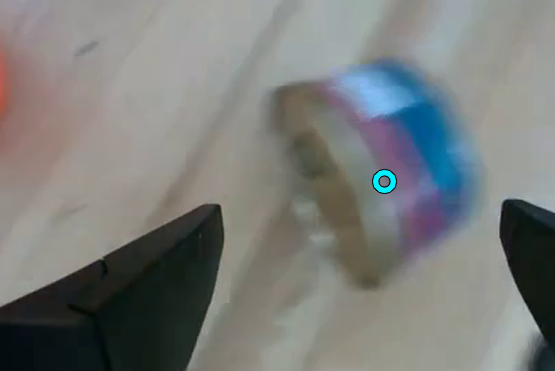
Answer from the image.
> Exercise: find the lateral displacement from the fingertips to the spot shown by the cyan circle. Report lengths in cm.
1.0cm right
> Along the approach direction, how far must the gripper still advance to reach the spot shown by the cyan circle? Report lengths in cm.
About 2.7cm
